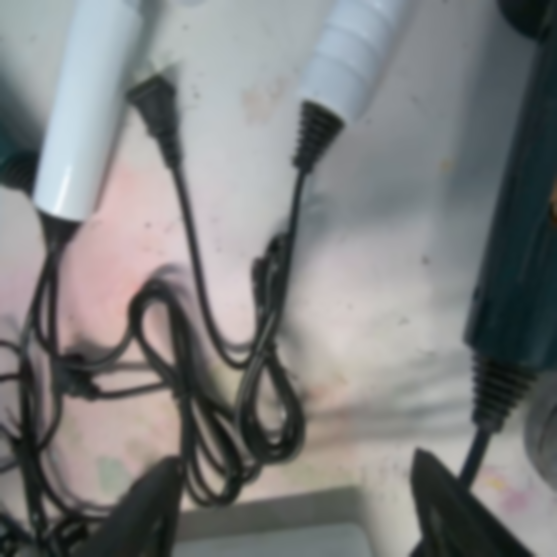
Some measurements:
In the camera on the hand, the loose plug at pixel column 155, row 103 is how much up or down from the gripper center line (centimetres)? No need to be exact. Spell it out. up by ten centimetres
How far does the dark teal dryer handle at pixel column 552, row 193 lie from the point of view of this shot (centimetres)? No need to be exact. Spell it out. ten centimetres
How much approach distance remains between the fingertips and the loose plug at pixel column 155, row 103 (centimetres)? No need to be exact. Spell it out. fifteen centimetres
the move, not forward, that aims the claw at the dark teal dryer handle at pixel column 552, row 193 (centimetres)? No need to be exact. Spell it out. right by nine centimetres, then up by seven centimetres
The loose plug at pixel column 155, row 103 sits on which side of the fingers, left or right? left
